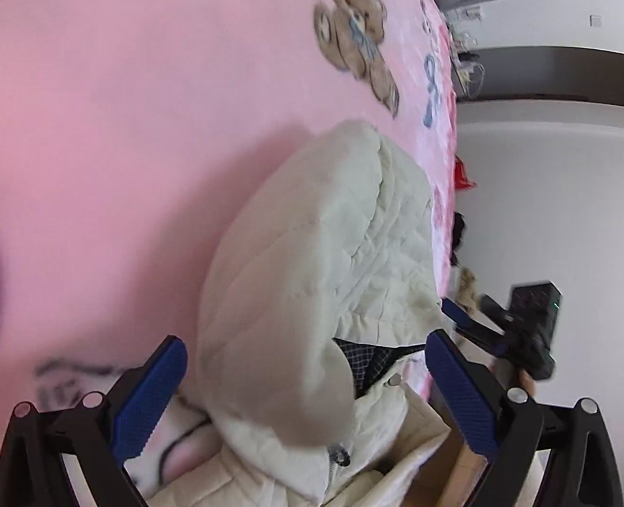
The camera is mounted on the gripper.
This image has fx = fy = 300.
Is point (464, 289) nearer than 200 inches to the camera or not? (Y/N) Y
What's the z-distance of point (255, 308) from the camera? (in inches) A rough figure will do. 5 inches
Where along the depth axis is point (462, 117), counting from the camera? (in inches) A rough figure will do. 86 inches
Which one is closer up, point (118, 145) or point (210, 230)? point (118, 145)
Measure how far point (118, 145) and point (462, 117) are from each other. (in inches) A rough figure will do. 109 inches
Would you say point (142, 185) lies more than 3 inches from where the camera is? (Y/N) Y
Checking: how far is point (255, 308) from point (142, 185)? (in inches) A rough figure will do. 3 inches
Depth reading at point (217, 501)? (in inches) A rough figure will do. 5 inches
